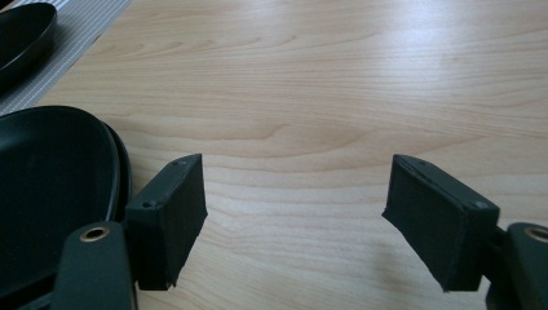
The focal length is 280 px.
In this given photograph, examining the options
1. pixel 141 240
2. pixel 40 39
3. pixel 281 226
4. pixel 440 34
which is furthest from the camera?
pixel 40 39

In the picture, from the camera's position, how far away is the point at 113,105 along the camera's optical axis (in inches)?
9.66

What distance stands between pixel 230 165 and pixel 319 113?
6.7 centimetres

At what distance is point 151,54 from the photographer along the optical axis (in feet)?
0.920

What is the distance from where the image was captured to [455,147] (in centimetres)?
14.6

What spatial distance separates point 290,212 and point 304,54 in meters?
0.131

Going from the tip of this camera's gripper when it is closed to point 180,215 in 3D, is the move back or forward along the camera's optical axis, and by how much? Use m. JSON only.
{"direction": "back", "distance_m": 0.036}

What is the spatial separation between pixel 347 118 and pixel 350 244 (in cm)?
7.9

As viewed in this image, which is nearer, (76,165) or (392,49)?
(76,165)

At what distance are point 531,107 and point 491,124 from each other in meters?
0.023

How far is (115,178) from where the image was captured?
14.0cm

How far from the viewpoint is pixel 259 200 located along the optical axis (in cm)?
15.7

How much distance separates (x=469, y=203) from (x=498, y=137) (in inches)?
4.22

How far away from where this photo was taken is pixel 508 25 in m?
0.185

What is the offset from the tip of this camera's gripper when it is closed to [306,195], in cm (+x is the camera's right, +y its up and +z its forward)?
(0.9, -1.6, 4.0)

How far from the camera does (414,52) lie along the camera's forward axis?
0.193 m

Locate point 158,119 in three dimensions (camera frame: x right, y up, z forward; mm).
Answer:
(-90, 28, 219)

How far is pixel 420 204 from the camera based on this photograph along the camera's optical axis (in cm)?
7.9

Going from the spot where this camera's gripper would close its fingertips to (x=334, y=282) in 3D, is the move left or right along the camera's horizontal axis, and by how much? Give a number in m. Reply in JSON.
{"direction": "right", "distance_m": 0.018}

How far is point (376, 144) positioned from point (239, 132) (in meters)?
0.088

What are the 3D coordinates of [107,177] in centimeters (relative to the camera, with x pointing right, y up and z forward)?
(-8.7, -1.2, 14.8)

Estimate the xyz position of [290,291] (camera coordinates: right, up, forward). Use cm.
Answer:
(0.8, -6.2, 12.7)

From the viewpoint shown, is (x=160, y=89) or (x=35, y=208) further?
(x=160, y=89)

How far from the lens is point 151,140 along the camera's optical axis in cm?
20.7

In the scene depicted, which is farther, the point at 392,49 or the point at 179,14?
the point at 179,14

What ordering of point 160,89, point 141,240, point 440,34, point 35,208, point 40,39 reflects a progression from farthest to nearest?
point 40,39 → point 160,89 → point 440,34 → point 35,208 → point 141,240

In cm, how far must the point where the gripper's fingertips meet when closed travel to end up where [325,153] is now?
5.7
